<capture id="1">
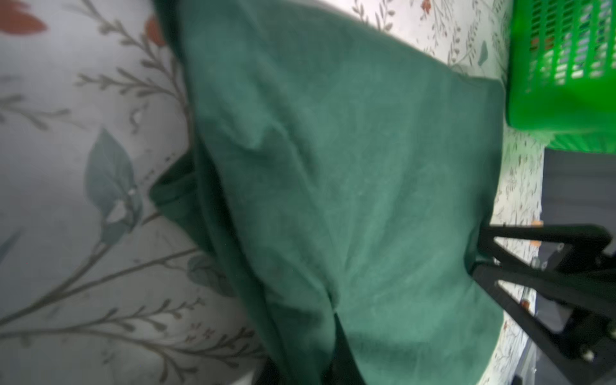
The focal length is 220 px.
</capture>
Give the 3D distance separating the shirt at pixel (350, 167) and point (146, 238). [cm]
7.1 cm

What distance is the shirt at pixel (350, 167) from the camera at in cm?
8.5 cm

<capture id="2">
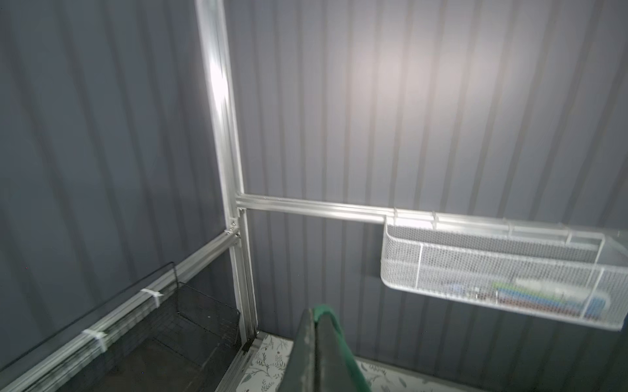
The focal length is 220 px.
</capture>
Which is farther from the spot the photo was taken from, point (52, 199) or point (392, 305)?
point (392, 305)

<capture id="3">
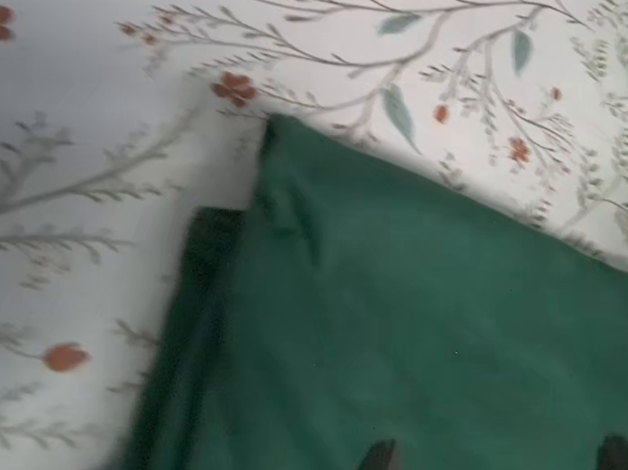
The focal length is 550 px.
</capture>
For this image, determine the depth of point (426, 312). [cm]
21.3 cm

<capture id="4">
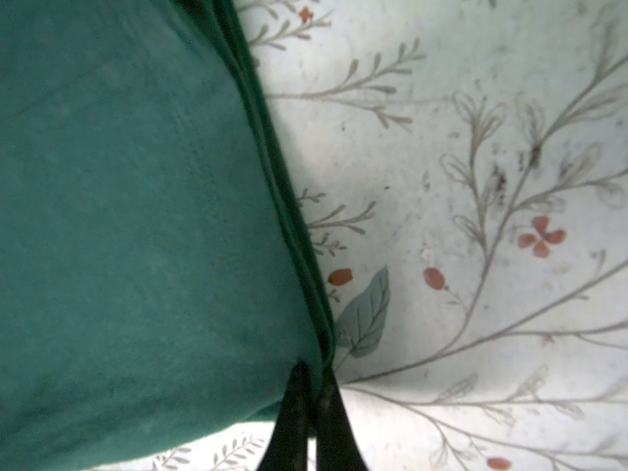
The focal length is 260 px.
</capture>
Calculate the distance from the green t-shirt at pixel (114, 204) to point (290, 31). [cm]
7.6 cm

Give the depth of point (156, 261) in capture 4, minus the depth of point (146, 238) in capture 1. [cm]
2.5 cm

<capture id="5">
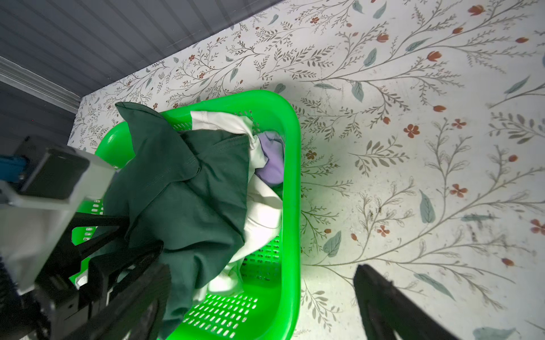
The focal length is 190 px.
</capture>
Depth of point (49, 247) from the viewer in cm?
13.7 cm

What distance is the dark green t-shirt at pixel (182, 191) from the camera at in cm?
23.0 cm

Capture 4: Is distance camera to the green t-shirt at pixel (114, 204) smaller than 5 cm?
no

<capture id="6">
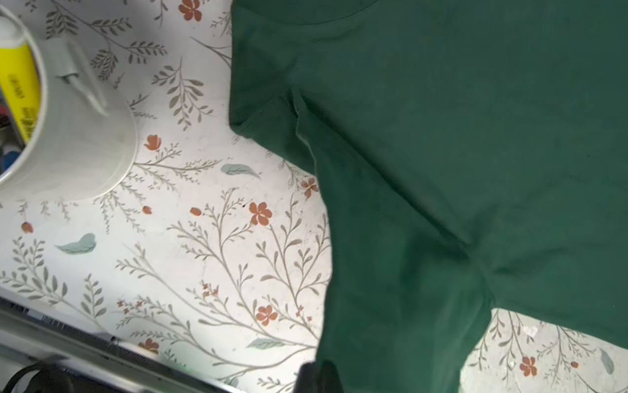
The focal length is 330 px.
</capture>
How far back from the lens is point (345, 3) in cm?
28.3 cm

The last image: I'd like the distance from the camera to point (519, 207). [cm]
30.3 cm

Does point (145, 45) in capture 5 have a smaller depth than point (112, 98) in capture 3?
no

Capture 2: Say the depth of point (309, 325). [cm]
8.2 cm

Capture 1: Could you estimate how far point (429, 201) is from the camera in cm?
12.0 cm

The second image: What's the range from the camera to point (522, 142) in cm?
42.6 cm

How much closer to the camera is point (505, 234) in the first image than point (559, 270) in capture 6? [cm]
14.1 cm

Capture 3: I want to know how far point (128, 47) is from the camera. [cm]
21.9 cm

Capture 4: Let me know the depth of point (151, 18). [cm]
7.5 cm

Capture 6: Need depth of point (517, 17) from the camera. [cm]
30.3 cm

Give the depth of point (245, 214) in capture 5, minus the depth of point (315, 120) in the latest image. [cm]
-4.0 cm

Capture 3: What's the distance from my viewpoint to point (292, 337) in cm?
19.6 cm

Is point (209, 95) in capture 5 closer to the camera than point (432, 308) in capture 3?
no

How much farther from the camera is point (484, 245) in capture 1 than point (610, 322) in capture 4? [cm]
9.2 cm

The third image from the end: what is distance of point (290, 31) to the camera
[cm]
7.8 cm

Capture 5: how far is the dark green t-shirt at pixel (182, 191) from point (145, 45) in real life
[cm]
50.5 cm

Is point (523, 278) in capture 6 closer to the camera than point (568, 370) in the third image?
no

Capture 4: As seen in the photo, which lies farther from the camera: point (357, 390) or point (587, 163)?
point (357, 390)

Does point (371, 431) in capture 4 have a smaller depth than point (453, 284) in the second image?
yes

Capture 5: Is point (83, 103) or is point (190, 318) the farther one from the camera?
point (83, 103)

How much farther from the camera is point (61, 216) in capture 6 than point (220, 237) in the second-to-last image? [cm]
3.7 cm

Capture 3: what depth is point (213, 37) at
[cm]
22.9 cm

